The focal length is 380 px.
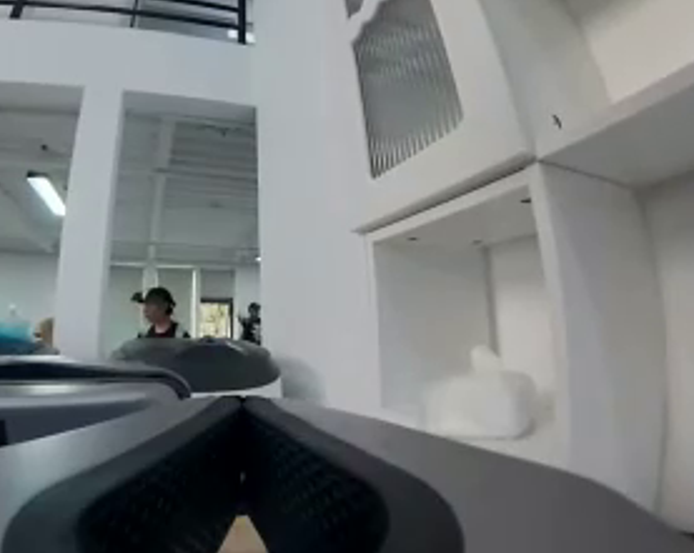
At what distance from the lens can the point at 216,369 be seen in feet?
3.354

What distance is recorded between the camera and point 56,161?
96.27 inches

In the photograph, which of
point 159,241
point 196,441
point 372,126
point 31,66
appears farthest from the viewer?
point 159,241

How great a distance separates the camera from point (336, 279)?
1.159m

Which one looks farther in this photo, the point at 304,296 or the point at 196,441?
the point at 304,296

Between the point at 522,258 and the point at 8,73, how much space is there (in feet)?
7.669

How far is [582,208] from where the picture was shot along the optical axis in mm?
355

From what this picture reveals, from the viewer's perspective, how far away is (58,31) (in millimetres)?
1405

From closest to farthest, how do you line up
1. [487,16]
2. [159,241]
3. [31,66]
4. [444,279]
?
[487,16]
[444,279]
[31,66]
[159,241]

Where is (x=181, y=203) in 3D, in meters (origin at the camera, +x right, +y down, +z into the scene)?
(-1.629, -0.698, 3.468)

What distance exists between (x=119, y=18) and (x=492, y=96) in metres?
2.587

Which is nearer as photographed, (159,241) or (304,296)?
(304,296)

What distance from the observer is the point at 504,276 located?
0.648m

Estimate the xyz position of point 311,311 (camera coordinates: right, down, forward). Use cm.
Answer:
(-11.7, 12.1, 131.5)

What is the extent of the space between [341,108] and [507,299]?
16.43 inches

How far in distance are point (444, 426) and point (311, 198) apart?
3.389 ft

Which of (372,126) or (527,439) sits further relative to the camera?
(372,126)

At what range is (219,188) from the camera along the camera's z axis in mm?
3242

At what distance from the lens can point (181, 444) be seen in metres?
0.079

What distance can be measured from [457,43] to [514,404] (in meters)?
0.369

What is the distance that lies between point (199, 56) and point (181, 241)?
123.91 inches

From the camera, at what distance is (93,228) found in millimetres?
1448

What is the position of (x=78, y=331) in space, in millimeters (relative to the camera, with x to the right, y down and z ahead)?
(-1118, 281, 1373)
